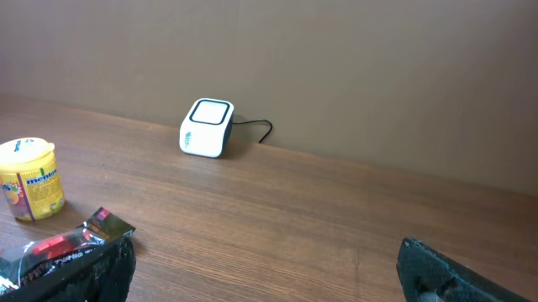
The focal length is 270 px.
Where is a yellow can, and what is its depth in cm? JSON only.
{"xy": [29, 172], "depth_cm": 31.6}
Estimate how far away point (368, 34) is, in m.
0.528
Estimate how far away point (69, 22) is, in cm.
64.0
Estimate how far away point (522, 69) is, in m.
0.503
